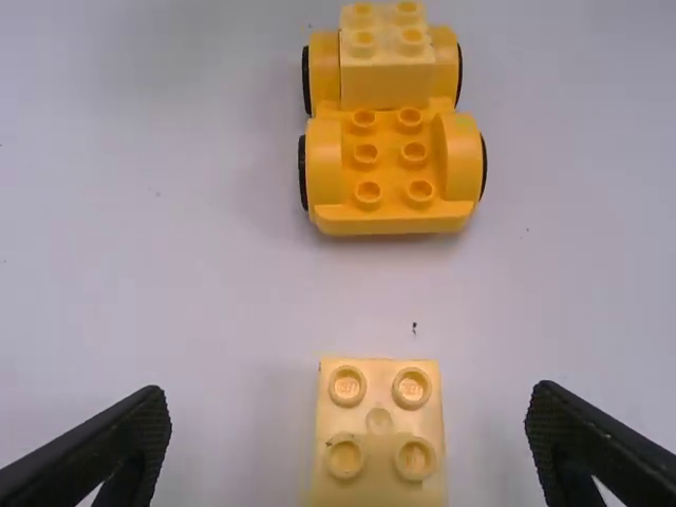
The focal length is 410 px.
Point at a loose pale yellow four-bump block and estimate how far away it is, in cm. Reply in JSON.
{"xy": [379, 449], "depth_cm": 9.9}
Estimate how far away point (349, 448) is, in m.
0.099
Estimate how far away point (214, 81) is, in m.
0.190
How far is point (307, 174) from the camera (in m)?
0.130
